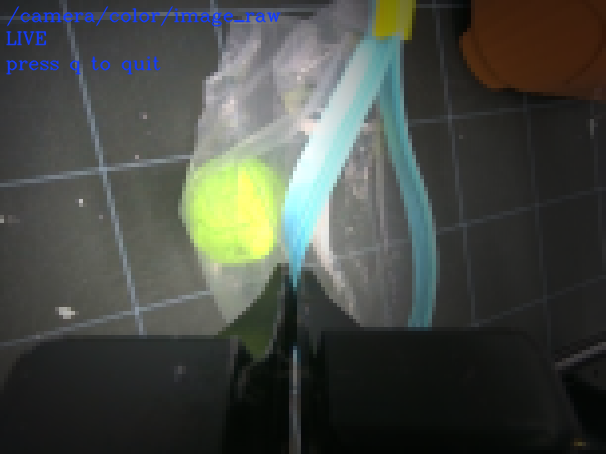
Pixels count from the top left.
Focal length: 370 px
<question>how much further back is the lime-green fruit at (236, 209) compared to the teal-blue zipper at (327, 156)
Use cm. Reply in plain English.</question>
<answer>Roughly 10.9 cm.</answer>
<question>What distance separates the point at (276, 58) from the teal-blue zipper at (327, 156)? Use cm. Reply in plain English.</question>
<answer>~21.7 cm</answer>
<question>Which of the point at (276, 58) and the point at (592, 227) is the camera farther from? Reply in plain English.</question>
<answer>It would be the point at (592, 227).</answer>
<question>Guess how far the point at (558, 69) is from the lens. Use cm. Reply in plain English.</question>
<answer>The point at (558, 69) sits about 29.6 cm away.</answer>
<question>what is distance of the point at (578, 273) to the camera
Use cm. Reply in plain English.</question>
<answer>Close to 44.1 cm.</answer>
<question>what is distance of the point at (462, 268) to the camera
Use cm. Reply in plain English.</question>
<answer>The camera is 38.3 cm from the point at (462, 268).</answer>
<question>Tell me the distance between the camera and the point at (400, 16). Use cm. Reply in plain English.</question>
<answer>Approximately 11.0 cm.</answer>
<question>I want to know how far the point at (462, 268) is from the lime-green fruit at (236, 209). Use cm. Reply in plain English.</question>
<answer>Looks like 26.3 cm.</answer>
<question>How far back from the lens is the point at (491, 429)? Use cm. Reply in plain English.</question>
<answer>Its depth is about 2.9 cm.</answer>
